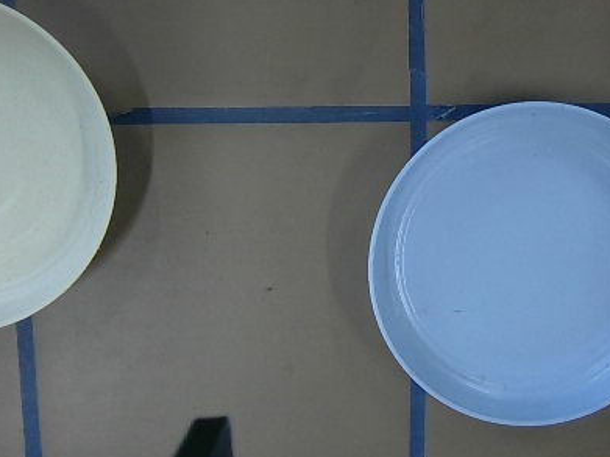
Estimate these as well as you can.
Prompt: Guess how far the light blue plate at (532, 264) is from the lens. Answer in a sentence.
Response: I'd estimate 18.1 in.

Prompt: How far sideways must you move the gripper to be aligned with the light blue plate? Tell me briefly.
Response: About 2.9 in to the right, I think.

